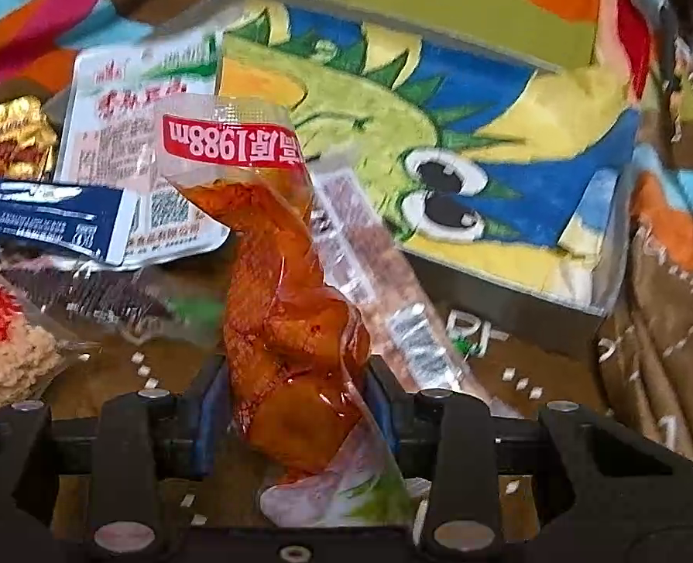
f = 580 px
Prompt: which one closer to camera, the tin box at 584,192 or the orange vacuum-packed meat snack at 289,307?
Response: the orange vacuum-packed meat snack

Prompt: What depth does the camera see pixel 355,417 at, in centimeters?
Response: 12.2cm

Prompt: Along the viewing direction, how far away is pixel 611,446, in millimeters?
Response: 81mm

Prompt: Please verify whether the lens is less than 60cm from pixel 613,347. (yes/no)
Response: yes

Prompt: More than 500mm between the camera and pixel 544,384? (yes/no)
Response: no

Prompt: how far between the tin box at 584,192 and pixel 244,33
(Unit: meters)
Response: 0.317m

